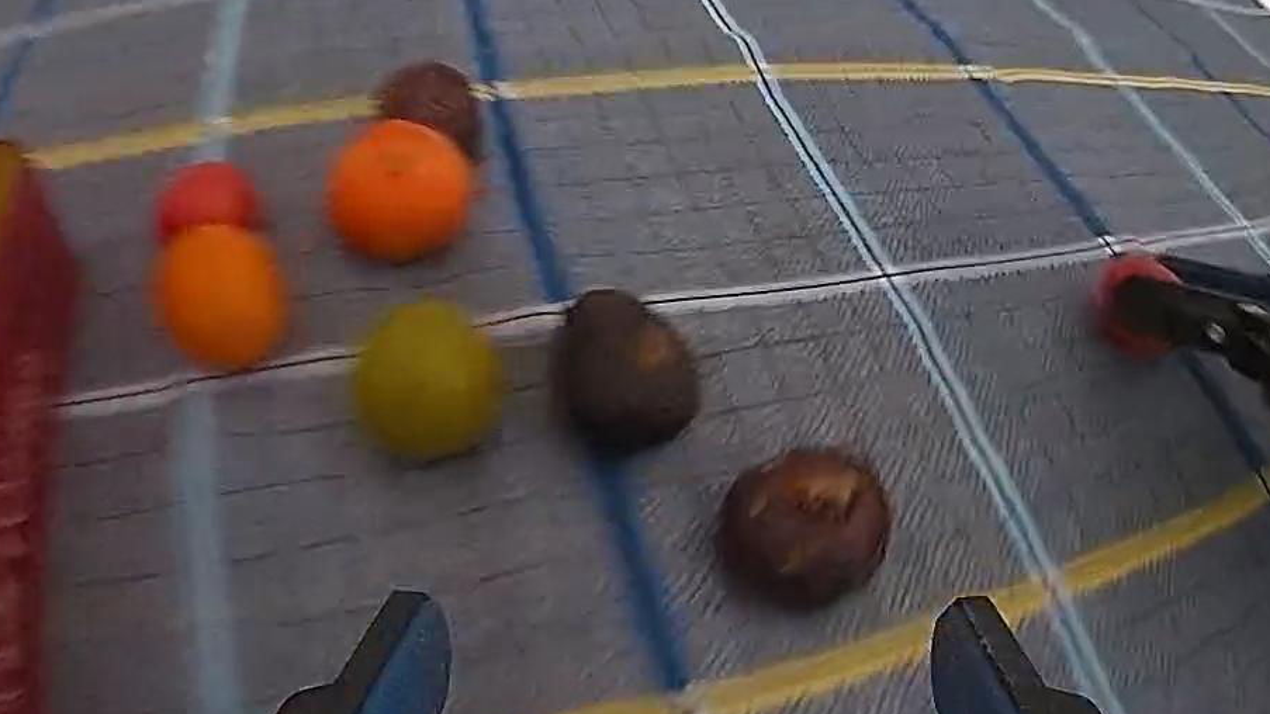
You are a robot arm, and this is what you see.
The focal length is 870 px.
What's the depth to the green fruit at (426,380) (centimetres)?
19.0 cm

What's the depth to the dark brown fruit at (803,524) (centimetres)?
18.9 cm

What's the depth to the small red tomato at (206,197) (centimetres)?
21.3 cm

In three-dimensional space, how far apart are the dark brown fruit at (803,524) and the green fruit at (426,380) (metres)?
0.090 m

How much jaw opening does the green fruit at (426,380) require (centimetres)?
3.6 cm

